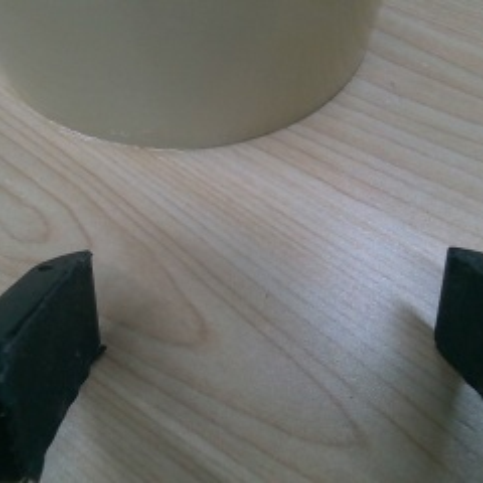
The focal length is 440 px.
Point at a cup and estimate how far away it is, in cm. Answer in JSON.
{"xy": [149, 73], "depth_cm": 10.5}
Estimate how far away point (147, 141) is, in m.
0.127
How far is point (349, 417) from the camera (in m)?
0.093
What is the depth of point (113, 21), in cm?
9.2
